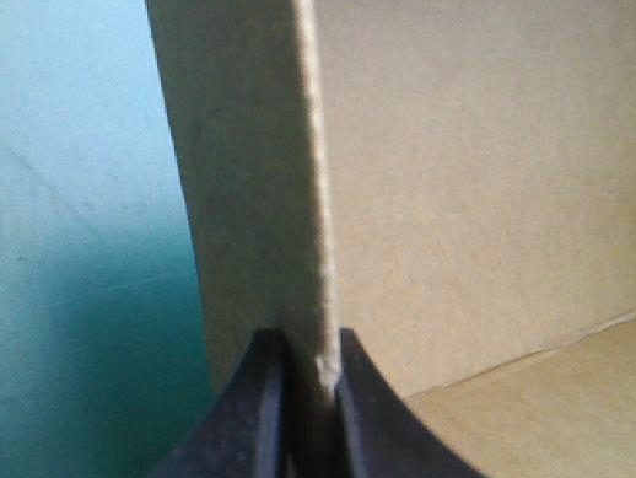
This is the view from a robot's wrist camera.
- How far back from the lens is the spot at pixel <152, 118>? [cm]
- 34.2 cm
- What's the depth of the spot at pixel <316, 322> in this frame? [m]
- 0.097 m
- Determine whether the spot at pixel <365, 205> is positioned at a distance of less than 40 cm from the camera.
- Yes
